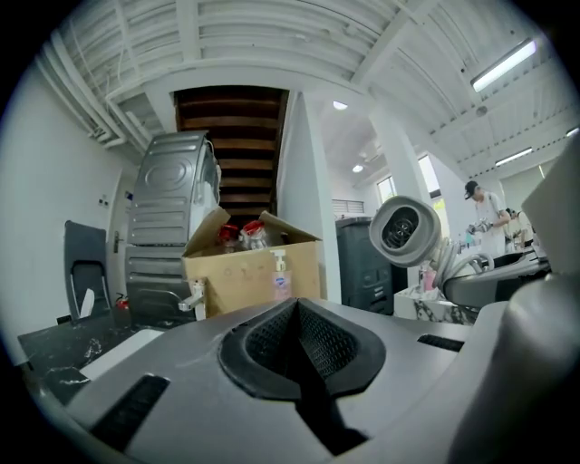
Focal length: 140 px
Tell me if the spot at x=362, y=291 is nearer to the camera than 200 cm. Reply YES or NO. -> YES.
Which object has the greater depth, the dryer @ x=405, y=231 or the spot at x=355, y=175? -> The spot at x=355, y=175 is deeper.
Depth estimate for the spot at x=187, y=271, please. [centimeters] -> Its depth is about 43.6 cm.
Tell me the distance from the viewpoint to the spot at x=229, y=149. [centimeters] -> The spot at x=229, y=149 sits about 150.6 cm away.
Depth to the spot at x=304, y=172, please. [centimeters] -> Roughly 110.1 cm from the viewpoint.
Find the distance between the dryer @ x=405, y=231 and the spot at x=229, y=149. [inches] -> They're about 77.6 in apart.
